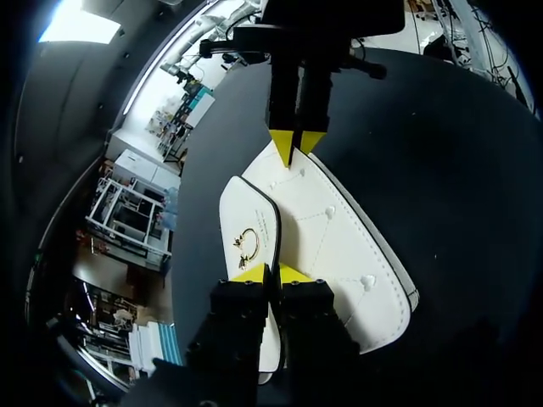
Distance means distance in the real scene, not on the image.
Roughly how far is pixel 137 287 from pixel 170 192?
2.579 metres

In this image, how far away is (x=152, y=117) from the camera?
14.161ft

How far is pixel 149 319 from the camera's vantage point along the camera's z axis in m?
2.757

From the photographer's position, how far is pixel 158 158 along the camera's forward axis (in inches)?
178.38

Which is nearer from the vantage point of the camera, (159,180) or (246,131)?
(246,131)

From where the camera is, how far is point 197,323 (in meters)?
0.245

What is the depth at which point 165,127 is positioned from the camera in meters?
4.672

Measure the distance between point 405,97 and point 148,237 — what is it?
386.5 cm

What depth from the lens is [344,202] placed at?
0.101m

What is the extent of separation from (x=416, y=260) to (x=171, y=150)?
6.064 meters

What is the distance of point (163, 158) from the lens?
15.562ft

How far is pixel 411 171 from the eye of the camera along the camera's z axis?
116 millimetres

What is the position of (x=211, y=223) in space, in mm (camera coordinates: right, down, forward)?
(-117, 42, 336)

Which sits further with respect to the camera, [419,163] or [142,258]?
[142,258]

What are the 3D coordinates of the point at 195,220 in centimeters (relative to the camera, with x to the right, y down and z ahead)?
(-18.5, 4.4, 40.9)

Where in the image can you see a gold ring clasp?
(247, 246)

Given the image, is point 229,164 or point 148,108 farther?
point 148,108

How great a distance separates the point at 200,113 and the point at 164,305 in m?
3.330
